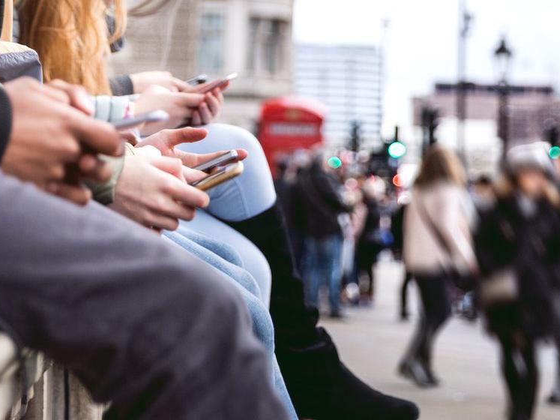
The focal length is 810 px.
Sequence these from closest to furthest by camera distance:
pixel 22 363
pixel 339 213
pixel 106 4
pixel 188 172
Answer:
1. pixel 22 363
2. pixel 188 172
3. pixel 106 4
4. pixel 339 213

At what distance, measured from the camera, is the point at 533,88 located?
73997mm

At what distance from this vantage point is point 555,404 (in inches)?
232

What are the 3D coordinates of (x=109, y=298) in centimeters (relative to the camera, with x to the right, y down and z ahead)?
(-18, 9, 88)

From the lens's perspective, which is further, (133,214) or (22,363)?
(133,214)

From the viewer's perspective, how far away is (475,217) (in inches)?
289

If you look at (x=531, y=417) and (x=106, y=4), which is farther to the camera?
(x=531, y=417)

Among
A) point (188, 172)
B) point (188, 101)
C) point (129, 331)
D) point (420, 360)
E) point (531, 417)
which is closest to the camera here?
point (129, 331)

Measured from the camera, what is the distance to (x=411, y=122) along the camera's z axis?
68773mm

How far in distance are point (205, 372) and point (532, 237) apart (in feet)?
17.6

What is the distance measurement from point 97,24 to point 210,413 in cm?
166

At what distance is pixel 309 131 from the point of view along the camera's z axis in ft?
68.7

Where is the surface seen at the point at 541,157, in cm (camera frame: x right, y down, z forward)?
(214, -43, 657)

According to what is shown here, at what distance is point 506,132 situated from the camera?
22.7 meters

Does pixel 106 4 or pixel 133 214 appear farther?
pixel 106 4

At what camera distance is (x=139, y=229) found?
0.99 metres

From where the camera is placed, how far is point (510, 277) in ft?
19.2

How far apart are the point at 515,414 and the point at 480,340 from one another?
395 centimetres

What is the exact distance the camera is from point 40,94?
986 millimetres

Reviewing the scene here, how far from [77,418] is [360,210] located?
41.2 ft

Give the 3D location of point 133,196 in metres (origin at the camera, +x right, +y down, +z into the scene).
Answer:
(-0.24, -0.02, 1.33)

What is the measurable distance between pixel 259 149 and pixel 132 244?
4.12 feet

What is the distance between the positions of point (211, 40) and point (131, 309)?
3663 centimetres
